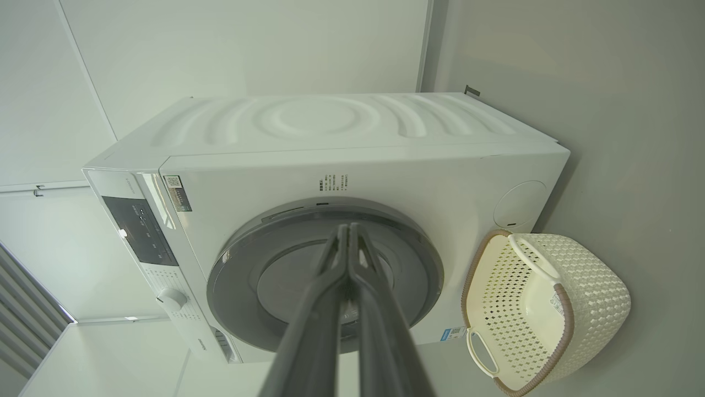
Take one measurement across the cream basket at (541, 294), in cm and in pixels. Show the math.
Real size: about 31.0 cm
Edges: (475, 361), (586, 249)
Size in pixels = sqrt((586 - 475)^2 + (361 - 249)^2) = 158 px
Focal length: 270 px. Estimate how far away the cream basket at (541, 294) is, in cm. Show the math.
Distance = focal length * real size / size in pixels = 270 * 31.0 / 158 = 53.0 cm
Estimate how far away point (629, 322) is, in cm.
39.8
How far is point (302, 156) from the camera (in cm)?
41.5
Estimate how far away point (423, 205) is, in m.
0.48
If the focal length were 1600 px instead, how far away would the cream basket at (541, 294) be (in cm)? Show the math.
Distance = focal length * real size / size in pixels = 1600 * 31.0 / 158 = 313.9 cm
